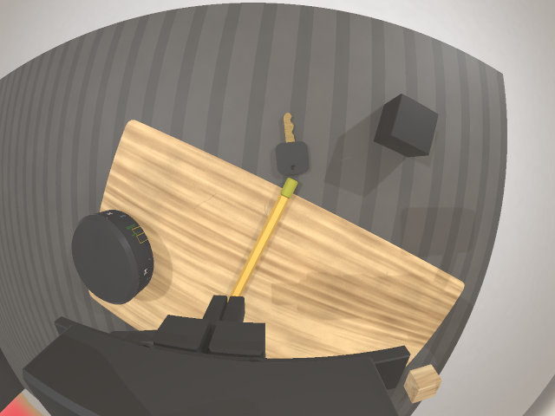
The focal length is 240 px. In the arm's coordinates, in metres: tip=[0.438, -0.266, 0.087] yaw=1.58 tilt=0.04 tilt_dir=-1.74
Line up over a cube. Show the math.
Cube: pixel (407, 126)
Going straight down, the gripper lands at: (251, 250)
Error right in the picture ≈ 0.109 m
Error up in the picture ≈ 0.098 m
Picture right, in the arm's axes = (cos(yaw), sin(yaw)) = (cos(1.58), sin(1.58)) = (-0.009, 1.000)
Picture up, in the arm's axes = (-sin(yaw), cos(yaw)) = (-1.000, -0.009)
Move = error right * picture right + error up * picture up = 0.109 * (-0.009, 1.000) + 0.098 * (-1.000, -0.009) = (-0.099, 0.108) m
New position = tip + move = (0.438, -0.266) + (-0.099, 0.108) = (0.339, -0.158) m
Length of the move = sqrt((-0.099)^2 + 0.108^2) = 0.147 m
Lined up to begin with (within 0.02 m)? 0.147 >= 0.02, so no
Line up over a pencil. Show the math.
Pencil: pixel (264, 237)
Going straight down, the gripper lands at: (251, 250)
Error right in the picture ≈ 0.011 m
Error up in the picture ≈ 0.014 m
Picture right, in the arm's axes = (cos(yaw), sin(yaw)) = (cos(1.58), sin(1.58)) = (-0.009, 1.000)
Picture up, in the arm's axes = (-sin(yaw), cos(yaw)) = (-1.000, -0.009)
Move = error right * picture right + error up * picture up = 0.011 * (-0.009, 1.000) + 0.014 * (-1.000, -0.009) = (-0.014, 0.011) m
New position = tip + move = (0.438, -0.266) + (-0.014, 0.011) = (0.424, -0.255) m
Length of the move = sqrt((-0.014)^2 + 0.011^2) = 0.018 m
Lined up to begin with (within 0.02 m)? 0.018 < 0.02, so yes
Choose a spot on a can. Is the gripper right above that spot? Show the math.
Can: pixel (112, 256)
Going straight down, the gripper lands at: (251, 250)
Error right in the picture ≈ -0.113 m
Error up in the picture ≈ -0.002 m
Picture right, in the arm's axes = (cos(yaw), sin(yaw)) = (cos(1.58), sin(1.58)) = (-0.009, 1.000)
Picture up, in the arm's axes = (-sin(yaw), cos(yaw)) = (-1.000, -0.009)
Move = error right * picture right + error up * picture up = -0.113 * (-0.009, 1.000) + (-0.002) * (-1.000, -0.009) = (0.003, -0.113) m
New position = tip + move = (0.438, -0.266) + (0.003, -0.113) = (0.441, -0.379) m
Length of the move = sqrt(0.003^2 + (-0.113)^2) = 0.113 m
Lined up (within 0.02 m)? 0.113 >= 0.02, so no
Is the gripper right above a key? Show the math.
Key: pixel (291, 152)
Going straight down, the gripper lands at: (251, 250)
Error right in the picture ≈ 0.031 m
Error up in the picture ≈ 0.078 m
Picture right, in the arm's axes = (cos(yaw), sin(yaw)) = (cos(1.58), sin(1.58)) = (-0.009, 1.000)
Picture up, in the arm's axes = (-sin(yaw), cos(yaw)) = (-1.000, -0.009)
Move = error right * picture right + error up * picture up = 0.031 * (-0.009, 1.000) + 0.078 * (-1.000, -0.009) = (-0.078, 0.030) m
New position = tip + move = (0.438, -0.266) + (-0.078, 0.030) = (0.360, -0.236) m
Length of the move = sqrt((-0.078)^2 + 0.030^2) = 0.084 m
Lined up (within 0.02 m)? 0.084 >= 0.02, so no
